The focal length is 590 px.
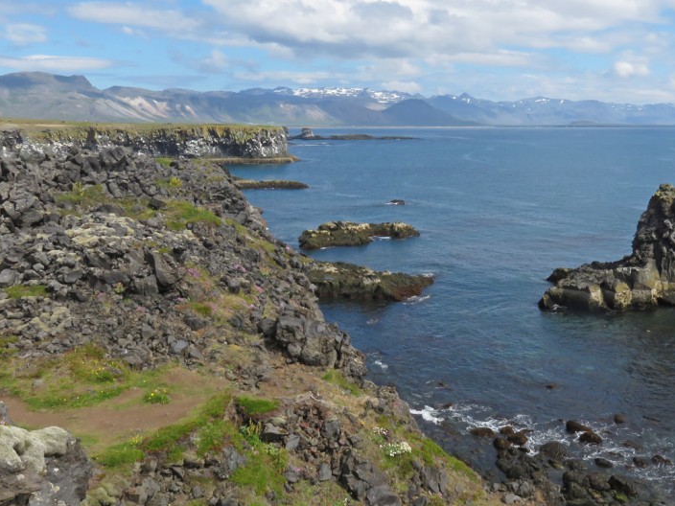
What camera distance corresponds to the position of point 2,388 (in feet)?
92.0

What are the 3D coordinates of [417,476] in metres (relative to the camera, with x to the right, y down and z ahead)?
(3.64, 10.13, 26.27)

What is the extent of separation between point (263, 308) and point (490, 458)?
19.4 meters

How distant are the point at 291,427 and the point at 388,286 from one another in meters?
51.9

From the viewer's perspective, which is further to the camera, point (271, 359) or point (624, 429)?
point (624, 429)

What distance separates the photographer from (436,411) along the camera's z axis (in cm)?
4749

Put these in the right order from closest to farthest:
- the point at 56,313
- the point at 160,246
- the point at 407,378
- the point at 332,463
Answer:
the point at 332,463, the point at 56,313, the point at 160,246, the point at 407,378

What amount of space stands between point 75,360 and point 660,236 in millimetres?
70919

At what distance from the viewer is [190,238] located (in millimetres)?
47403

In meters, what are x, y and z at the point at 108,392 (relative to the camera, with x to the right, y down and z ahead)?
(-10.62, 6.54, 28.30)

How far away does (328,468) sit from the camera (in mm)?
25124

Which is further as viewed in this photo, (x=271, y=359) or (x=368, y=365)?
(x=368, y=365)

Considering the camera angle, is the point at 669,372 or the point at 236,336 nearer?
the point at 236,336

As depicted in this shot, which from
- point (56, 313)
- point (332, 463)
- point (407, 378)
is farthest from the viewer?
point (407, 378)

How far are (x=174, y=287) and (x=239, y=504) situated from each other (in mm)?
19480

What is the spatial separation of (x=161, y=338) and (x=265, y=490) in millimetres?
13690

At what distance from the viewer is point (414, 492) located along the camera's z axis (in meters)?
25.5

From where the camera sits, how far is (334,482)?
81.2ft

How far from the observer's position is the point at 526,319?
67.3 metres

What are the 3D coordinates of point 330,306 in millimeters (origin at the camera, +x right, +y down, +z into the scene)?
(-795, 6669, 73464)

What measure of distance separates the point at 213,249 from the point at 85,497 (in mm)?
29659

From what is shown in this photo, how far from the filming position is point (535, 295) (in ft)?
247

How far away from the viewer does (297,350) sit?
35.5 meters
